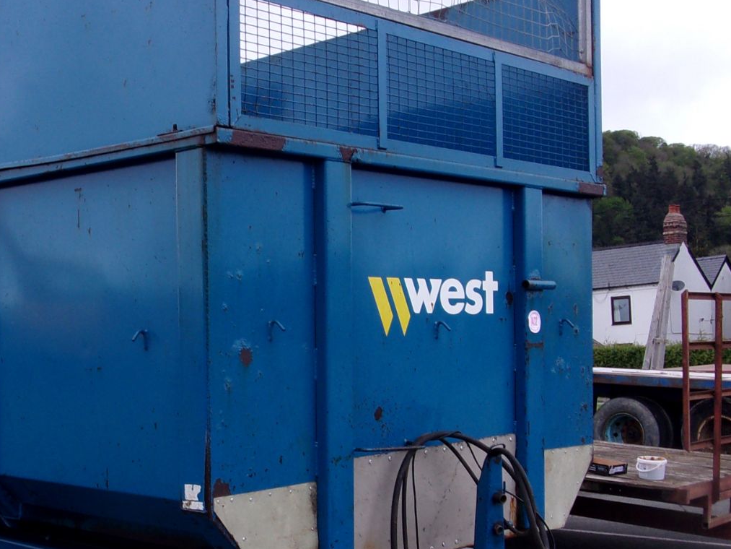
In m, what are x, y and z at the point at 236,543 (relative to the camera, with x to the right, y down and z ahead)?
(-0.41, 0.86, 3.35)

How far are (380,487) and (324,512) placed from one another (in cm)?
33

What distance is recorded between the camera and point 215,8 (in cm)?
344

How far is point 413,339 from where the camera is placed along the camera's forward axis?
4073mm

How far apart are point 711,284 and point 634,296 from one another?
20.1 ft

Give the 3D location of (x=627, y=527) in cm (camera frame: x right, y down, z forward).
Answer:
(255, 248, 1064)

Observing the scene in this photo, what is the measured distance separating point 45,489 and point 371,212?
1.64m

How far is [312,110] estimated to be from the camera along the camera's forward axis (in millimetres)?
3771

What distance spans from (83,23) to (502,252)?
1.91m

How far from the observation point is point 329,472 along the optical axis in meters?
3.64

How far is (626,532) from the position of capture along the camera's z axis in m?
10.4

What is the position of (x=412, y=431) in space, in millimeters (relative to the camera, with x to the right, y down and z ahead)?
(176, 597, 4074)

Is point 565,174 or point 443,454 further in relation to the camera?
point 565,174

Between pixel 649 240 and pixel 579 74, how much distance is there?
72.1 metres

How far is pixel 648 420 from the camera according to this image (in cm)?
1303

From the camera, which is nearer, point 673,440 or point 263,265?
point 263,265

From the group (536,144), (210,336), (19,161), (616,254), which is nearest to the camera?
(210,336)

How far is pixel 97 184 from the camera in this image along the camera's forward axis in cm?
373

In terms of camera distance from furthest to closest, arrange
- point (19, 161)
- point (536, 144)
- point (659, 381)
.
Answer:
point (659, 381) > point (536, 144) > point (19, 161)

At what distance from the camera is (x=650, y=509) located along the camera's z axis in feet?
27.9

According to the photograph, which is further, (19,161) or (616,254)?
(616,254)

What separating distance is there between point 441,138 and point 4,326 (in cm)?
188

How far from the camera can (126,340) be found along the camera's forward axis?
360cm
